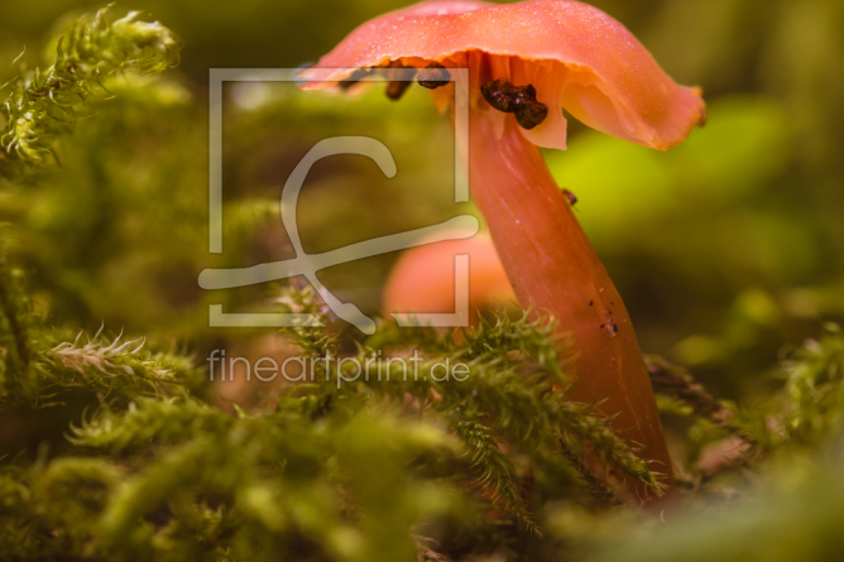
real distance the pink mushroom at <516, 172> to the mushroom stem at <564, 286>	1.0 centimeters.
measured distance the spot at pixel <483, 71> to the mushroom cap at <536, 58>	0.8 centimeters.
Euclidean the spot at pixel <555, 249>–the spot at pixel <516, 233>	0.3 centimeters.
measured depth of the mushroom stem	6.7 centimeters.
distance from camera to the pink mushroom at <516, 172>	6.9 centimeters.
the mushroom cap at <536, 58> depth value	6.0 centimeters.
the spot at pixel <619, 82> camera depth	6.0 centimeters.
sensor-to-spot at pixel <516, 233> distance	6.9 centimeters.
